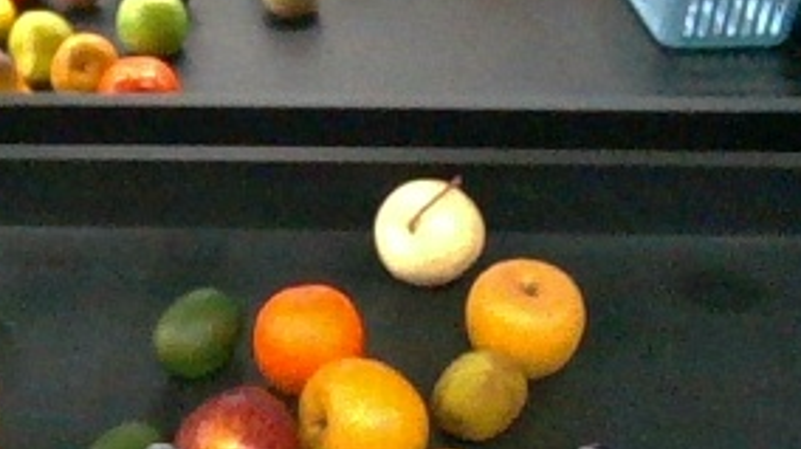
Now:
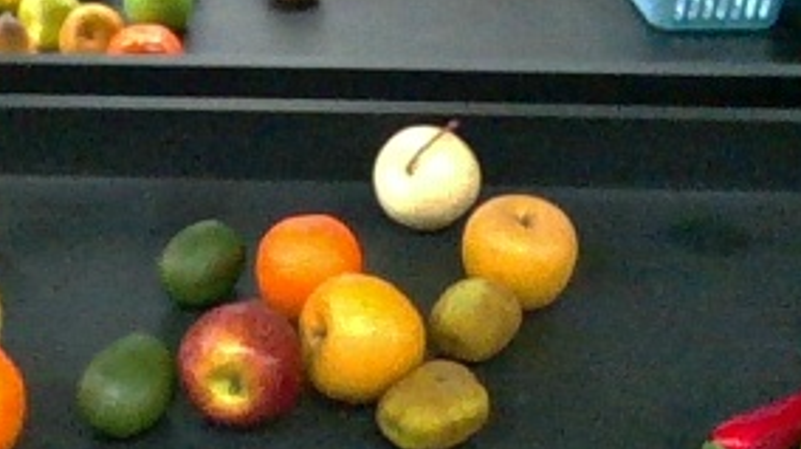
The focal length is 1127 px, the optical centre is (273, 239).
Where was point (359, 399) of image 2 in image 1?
out of view
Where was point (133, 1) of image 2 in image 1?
[127, 27]
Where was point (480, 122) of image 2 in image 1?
[484, 171]
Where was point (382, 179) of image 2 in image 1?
[383, 235]
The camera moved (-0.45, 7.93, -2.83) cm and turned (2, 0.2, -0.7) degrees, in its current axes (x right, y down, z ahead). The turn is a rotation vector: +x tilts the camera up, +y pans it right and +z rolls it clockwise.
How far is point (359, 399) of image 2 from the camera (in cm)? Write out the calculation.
In image 1: out of view, so can't triangulate
Depth ≈ 73.2 cm
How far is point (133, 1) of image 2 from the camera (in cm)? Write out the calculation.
In image 1: (127, 27)
Lens distortion: small
Corrected for the turn = (127, 27) rotated by (-2, -0.2, 0.7) degrees = (126, 66)
Parallax in y = 66 - 1 = 65 px
Pixels from centre = 66 - 239 = -173 px
Depth = (focal length * move down - pixels from centre * move ahead) / parallax = (1127 * 7.93 - (-173) * (-2.83)) / 65 = (8937.11 - 489.59) / 65 = 8447.52 / 65 = 130.0 cm
